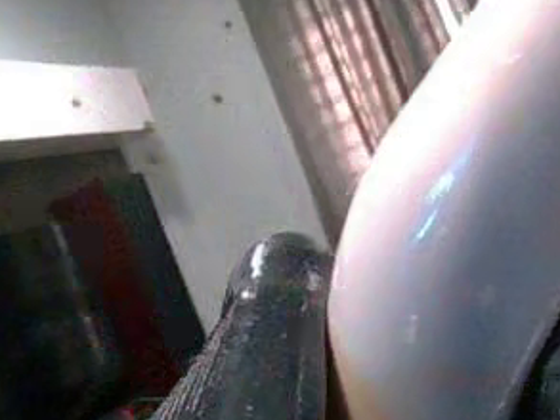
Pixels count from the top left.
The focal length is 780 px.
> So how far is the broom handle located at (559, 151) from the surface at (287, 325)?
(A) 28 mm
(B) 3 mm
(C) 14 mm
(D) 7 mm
A
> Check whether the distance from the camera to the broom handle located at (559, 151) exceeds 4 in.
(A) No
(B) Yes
A
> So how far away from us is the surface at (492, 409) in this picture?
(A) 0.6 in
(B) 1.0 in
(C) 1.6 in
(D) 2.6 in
D
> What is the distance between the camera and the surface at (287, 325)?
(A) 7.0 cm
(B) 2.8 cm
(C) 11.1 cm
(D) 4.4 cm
A
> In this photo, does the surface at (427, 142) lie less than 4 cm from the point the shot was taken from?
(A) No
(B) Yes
A
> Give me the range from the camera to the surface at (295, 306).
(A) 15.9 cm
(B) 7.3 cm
B
